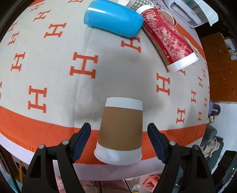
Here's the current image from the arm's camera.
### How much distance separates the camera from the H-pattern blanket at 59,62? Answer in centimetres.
13.4 cm

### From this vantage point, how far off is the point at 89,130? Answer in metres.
0.108 m

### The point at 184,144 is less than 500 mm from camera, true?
yes

